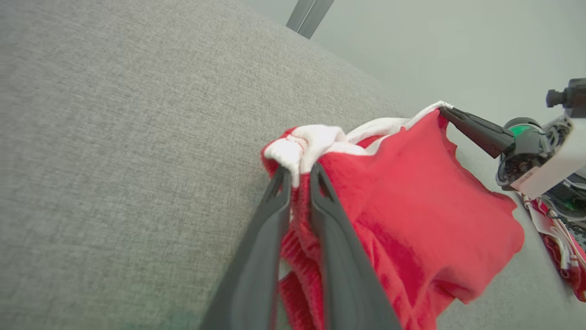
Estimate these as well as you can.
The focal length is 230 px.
> The spot at pixel (101, 67) further away than the spot at pixel (280, 216)? Reply YES or NO.
YES
> What's the depth of the spot at pixel (304, 98) in this frame in centimeters?
19.9cm
> I'm checking: the spot at pixel (116, 316) further than 5cm from the camera? Reply YES or NO.
YES
